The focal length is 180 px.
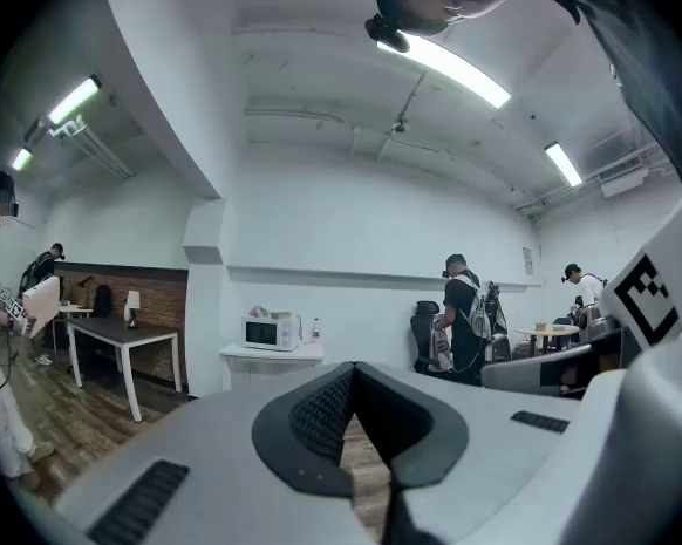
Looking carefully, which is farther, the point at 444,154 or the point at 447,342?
the point at 444,154

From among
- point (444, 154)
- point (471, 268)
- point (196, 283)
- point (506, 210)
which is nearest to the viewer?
point (196, 283)

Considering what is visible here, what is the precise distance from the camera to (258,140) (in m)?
1.931

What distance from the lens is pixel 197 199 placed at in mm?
1542

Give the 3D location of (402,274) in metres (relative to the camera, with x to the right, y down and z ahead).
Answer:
(0.699, 0.025, 1.942)

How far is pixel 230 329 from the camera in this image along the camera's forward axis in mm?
1692

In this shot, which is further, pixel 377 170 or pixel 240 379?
pixel 377 170

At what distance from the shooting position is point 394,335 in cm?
195.2

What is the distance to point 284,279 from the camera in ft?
6.151

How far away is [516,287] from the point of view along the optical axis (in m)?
2.270

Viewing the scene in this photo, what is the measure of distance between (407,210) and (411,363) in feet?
6.363

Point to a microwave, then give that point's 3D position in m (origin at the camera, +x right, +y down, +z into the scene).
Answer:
[270, 331], at (-0.560, 0.456, 1.309)

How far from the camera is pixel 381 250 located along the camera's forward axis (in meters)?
1.953

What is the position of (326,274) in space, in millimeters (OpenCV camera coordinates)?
(-163, 25, 1953)

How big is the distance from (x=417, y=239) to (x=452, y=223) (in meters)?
0.725

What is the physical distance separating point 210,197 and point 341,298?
1783mm

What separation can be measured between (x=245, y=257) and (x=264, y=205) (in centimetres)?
60.4

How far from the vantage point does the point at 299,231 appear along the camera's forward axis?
6.033ft
